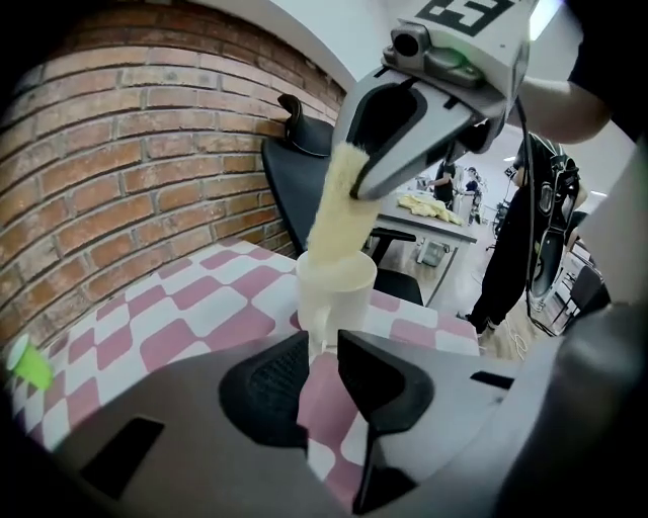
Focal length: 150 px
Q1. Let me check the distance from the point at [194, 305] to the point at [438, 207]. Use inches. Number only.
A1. 46.5

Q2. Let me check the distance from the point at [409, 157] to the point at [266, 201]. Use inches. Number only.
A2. 20.9

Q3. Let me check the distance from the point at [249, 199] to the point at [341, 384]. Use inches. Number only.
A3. 20.6

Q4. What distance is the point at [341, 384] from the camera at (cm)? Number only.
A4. 13.0

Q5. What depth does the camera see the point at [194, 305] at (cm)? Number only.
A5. 20.4

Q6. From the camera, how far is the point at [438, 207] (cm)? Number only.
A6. 80.7

